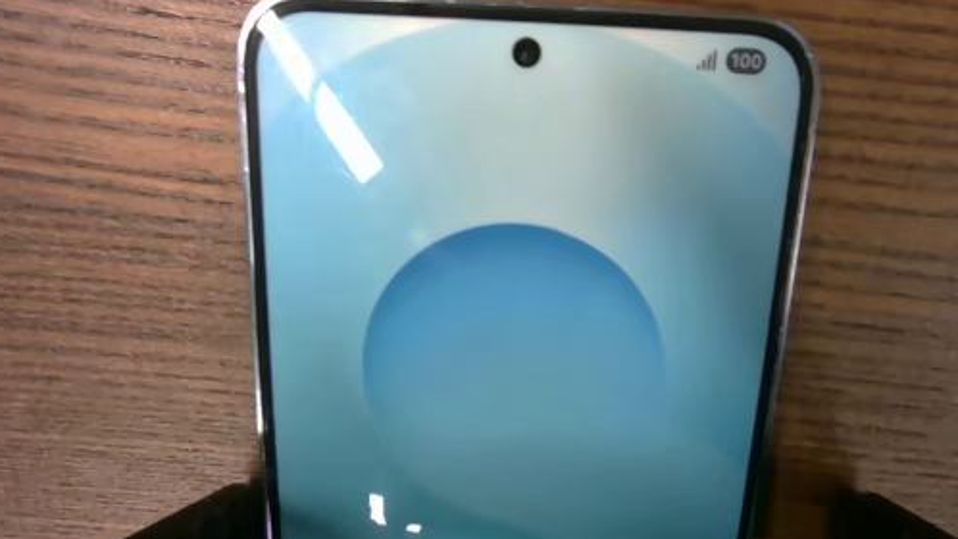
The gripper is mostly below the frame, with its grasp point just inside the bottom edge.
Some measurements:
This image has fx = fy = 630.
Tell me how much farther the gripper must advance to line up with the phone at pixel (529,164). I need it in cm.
0.9cm
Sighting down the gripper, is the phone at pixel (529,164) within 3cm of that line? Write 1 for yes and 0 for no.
0
